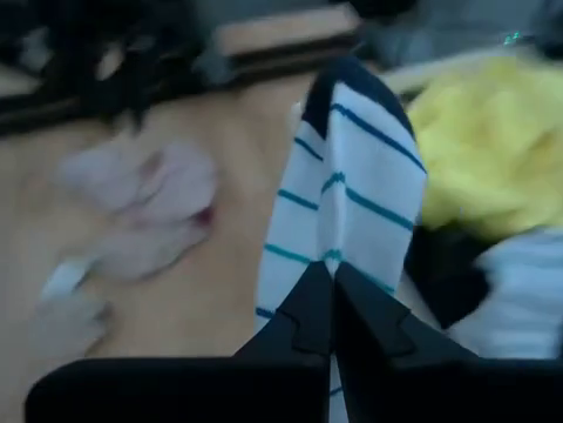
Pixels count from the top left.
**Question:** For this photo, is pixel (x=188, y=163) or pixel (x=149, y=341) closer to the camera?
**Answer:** pixel (x=149, y=341)

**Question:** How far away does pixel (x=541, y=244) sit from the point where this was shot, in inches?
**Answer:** 12.0

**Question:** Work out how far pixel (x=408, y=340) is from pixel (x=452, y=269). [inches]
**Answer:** 12.2

